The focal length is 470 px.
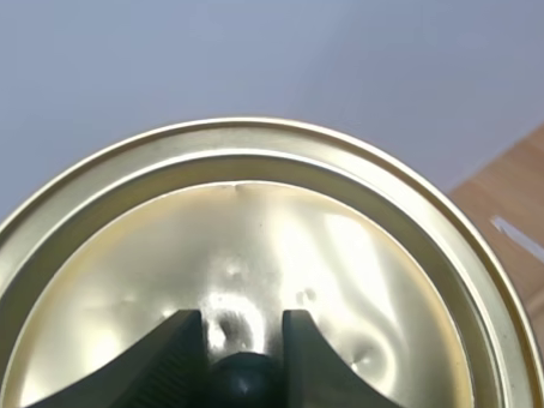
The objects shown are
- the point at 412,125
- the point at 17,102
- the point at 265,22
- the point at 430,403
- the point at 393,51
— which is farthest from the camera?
the point at 412,125

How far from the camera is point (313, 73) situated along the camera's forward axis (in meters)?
0.323

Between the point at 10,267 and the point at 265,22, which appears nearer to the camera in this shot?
the point at 10,267

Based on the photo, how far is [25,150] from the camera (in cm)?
25.8

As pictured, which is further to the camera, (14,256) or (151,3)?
(151,3)

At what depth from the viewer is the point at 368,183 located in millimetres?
148

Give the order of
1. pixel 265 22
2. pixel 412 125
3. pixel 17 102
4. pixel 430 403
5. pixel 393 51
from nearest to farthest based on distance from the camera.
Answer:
pixel 430 403, pixel 17 102, pixel 265 22, pixel 393 51, pixel 412 125

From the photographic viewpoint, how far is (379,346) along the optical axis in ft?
0.461

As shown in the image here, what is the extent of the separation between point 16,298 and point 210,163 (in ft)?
0.234

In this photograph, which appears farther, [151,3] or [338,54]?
[338,54]

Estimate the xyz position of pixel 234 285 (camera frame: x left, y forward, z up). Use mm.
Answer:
(12, 147, -25)

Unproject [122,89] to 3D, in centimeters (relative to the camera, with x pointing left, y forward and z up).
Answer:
(8.3, 26.5, 6.4)

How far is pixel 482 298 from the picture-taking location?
0.444 ft

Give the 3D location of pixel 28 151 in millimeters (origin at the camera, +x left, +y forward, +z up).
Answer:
(133, 259, 28)

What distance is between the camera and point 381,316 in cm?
14.3

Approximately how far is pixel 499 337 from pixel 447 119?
33.5cm

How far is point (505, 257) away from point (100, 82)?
380 mm

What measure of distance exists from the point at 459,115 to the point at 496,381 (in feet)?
1.154

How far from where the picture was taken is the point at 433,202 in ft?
0.475

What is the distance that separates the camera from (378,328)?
0.466 ft

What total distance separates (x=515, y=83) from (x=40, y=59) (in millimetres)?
418

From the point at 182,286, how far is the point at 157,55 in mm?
163

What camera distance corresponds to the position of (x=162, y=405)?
0.303ft
